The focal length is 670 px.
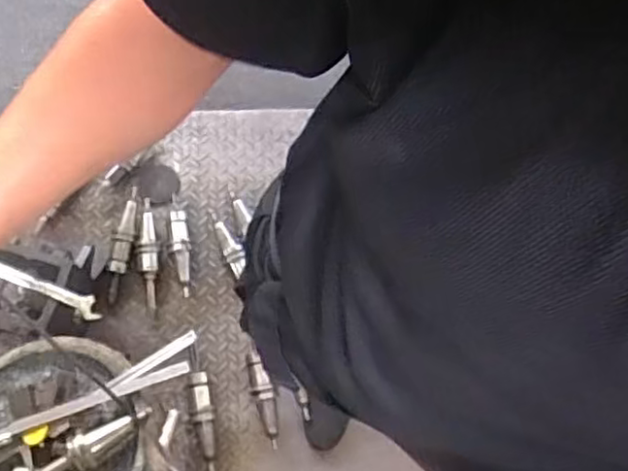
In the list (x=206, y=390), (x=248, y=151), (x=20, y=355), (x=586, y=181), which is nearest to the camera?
(x=586, y=181)

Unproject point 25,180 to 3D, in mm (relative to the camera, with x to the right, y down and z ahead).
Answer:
(-170, -33, 383)

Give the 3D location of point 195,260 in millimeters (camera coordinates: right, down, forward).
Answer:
(-250, 53, 1396)

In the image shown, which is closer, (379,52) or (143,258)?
(379,52)

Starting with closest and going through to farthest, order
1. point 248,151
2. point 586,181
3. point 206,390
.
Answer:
point 586,181 < point 206,390 < point 248,151

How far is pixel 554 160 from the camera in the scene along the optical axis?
0.789ft

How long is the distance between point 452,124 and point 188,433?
116.2cm

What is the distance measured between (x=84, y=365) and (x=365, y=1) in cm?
90.9

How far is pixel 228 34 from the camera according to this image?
34.1 cm

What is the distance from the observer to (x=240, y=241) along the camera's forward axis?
138.2cm

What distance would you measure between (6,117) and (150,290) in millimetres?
1005

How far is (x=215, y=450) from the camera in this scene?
1.291m

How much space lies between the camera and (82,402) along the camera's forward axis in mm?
984

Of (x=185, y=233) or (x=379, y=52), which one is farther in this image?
(x=185, y=233)

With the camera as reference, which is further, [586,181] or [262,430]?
[262,430]

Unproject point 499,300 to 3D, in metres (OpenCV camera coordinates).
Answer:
(0.083, 0.029, 0.304)

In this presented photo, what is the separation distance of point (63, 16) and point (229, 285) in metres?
1.051

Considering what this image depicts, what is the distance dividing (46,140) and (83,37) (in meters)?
0.066

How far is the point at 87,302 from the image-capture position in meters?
1.162

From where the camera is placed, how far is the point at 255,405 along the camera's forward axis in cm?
130.2

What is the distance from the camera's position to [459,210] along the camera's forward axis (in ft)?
0.915

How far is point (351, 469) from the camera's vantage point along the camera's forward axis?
52.69 inches

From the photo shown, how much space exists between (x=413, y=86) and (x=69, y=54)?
0.239 metres
